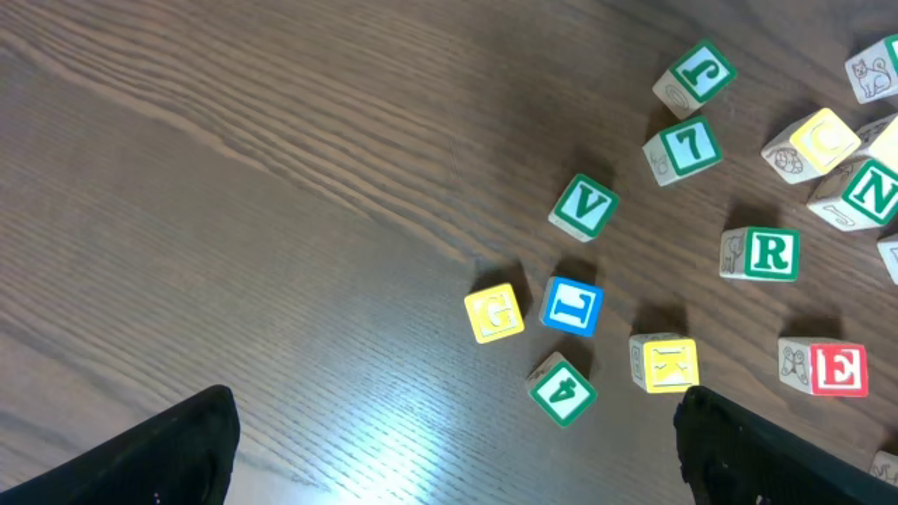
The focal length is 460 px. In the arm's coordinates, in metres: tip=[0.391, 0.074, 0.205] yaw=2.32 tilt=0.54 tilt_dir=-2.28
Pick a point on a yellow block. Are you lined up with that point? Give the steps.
Yellow block: at (491, 303)
Going straight down, the gripper lands at: (471, 332)
Error right in the picture ≈ 0.012 m
Error up in the picture ≈ 0.017 m
Picture right, in the arm's axes = (cos(yaw), sin(yaw)) = (cos(2.32), sin(2.32)) = (-0.681, 0.732)
Picture up, in the arm's axes = (-sin(yaw), cos(yaw)) = (-0.732, -0.681)
Move = error right · picture right + error up · picture up = 0.012 · (-0.681, 0.732) + 0.017 · (-0.732, -0.681) = (-0.021, -0.003) m
Target = tip + move = (0.391, 0.074) + (-0.021, -0.003) = (0.370, 0.071) m
Distance to move = √((-0.021)² + (-0.003)²) = 0.021 m
Lined up (within 0.02 m)? 0.021 ≥ 0.02, so no
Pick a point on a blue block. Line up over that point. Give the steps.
Blue block: at (571, 303)
Going straight down, the gripper lands at: (471, 332)
Error right in the picture ≈ 0.059 m
Error up in the picture ≈ 0.018 m
Picture right, in the arm's axes = (cos(yaw), sin(yaw)) = (cos(2.32), sin(2.32)) = (-0.681, 0.732)
Picture up, in the arm's axes = (-sin(yaw), cos(yaw)) = (-0.732, -0.681)
Move = error right · picture right + error up · picture up = 0.059 · (-0.681, 0.732) + 0.018 · (-0.732, -0.681) = (-0.053, 0.031) m
Target = tip + move = (0.391, 0.074) + (-0.053, 0.031) = (0.338, 0.105) m
Distance to move = √((-0.053)² + 0.031²) = 0.061 m
Lined up before moving (within 0.02 m)? 0.061 ≥ 0.02, so no
